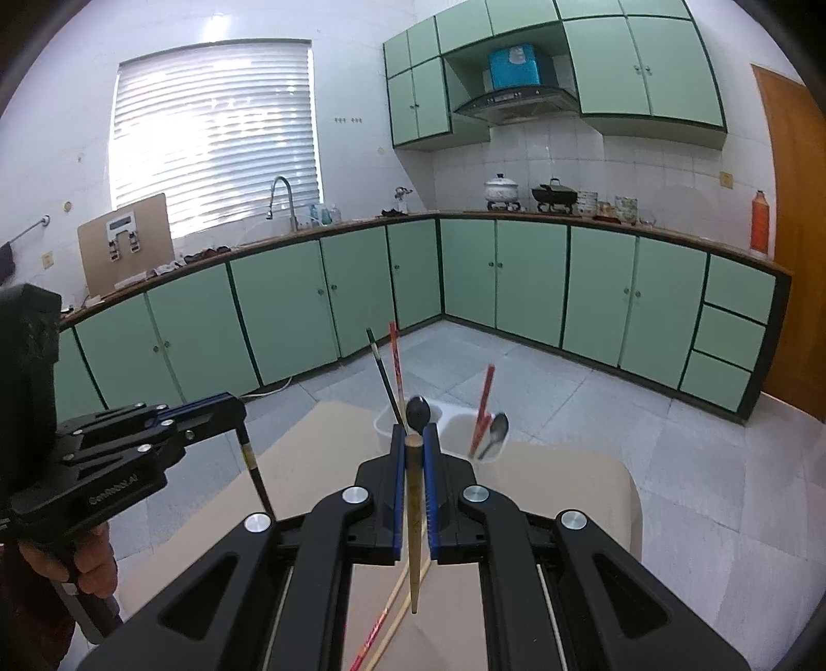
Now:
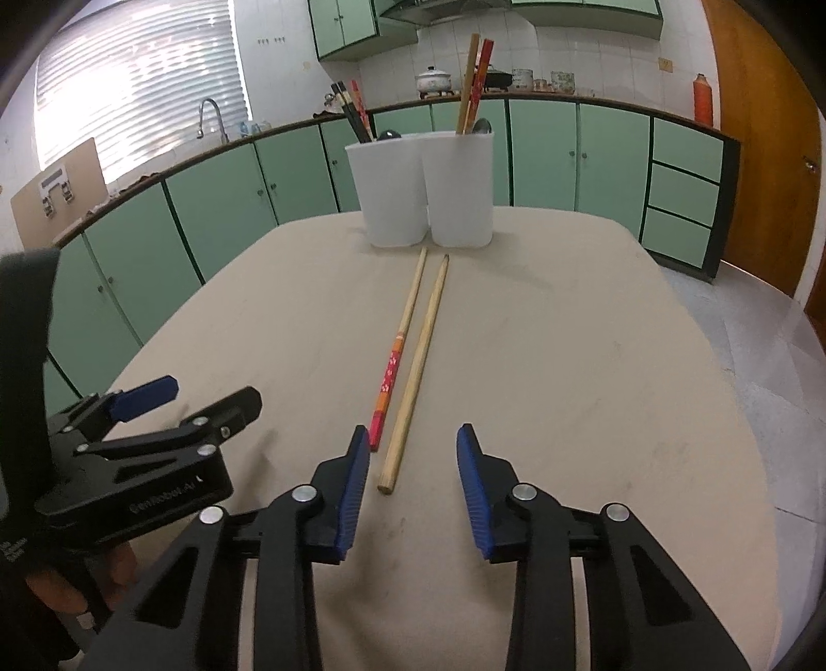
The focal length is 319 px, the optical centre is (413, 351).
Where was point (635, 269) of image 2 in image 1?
hidden
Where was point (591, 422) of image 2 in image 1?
out of view
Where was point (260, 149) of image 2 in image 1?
[325, 247]
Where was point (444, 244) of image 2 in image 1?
hidden
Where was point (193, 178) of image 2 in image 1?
[257, 265]
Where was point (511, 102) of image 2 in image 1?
[574, 229]
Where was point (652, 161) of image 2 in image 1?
[703, 303]
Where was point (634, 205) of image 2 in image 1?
[679, 347]
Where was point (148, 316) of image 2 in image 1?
[198, 384]
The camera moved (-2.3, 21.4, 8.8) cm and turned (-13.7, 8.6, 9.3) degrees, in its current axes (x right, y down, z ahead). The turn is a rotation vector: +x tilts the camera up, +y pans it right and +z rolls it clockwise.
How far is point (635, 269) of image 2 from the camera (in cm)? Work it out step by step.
Match in image 1: hidden, so can't triangulate
Estimated depth ≈ 24.9 cm
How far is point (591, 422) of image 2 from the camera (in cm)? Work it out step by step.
Match in image 1: out of view, so can't triangulate
Estimated depth ≈ 14.3 cm
